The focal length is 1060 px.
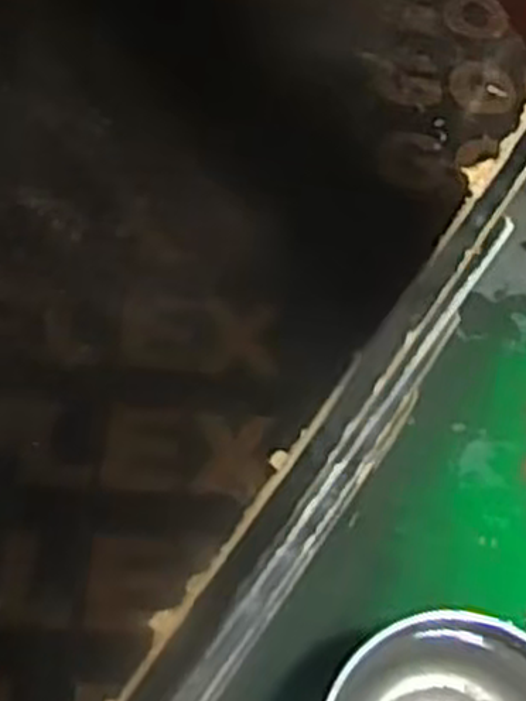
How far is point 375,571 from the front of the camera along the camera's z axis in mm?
1475

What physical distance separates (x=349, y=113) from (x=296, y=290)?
9.9 cm

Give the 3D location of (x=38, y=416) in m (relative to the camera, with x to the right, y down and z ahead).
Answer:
(-0.081, 0.023, 0.400)

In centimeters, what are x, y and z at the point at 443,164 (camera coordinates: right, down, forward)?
(8.1, -8.3, 46.4)

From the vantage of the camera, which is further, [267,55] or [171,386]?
[267,55]

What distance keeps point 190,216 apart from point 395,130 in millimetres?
104

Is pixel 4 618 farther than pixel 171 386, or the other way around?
pixel 171 386

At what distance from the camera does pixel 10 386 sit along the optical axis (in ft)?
1.325

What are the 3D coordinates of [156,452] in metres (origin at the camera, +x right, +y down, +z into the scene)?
(-0.038, 0.036, 0.396)

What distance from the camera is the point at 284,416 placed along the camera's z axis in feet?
1.320

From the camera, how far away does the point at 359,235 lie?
443 millimetres

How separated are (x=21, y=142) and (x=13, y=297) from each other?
0.249 ft

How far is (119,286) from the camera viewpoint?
0.427m

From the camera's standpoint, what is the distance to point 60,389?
404mm

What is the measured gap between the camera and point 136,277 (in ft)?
1.404

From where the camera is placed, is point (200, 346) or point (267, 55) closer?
point (200, 346)

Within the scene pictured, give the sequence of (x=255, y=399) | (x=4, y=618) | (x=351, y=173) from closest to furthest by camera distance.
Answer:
1. (x=4, y=618)
2. (x=255, y=399)
3. (x=351, y=173)

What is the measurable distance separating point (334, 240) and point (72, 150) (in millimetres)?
119

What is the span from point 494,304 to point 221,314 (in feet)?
3.975

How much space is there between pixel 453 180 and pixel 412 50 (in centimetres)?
7.6

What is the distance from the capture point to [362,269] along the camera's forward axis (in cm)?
43.4

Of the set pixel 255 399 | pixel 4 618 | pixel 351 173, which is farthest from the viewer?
pixel 351 173

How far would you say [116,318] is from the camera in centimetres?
41.9
